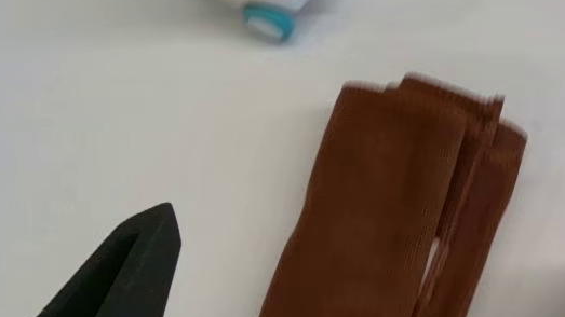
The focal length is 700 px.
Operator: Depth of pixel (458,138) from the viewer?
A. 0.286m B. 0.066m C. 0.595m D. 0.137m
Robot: A
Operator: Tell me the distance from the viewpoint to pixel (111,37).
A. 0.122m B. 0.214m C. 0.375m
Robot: C
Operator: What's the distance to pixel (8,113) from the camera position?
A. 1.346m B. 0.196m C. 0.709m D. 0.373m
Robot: D
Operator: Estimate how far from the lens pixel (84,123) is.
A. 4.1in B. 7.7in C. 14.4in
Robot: C
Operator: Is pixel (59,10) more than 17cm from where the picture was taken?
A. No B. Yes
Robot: B
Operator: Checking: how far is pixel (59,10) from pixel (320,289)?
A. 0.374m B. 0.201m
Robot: B
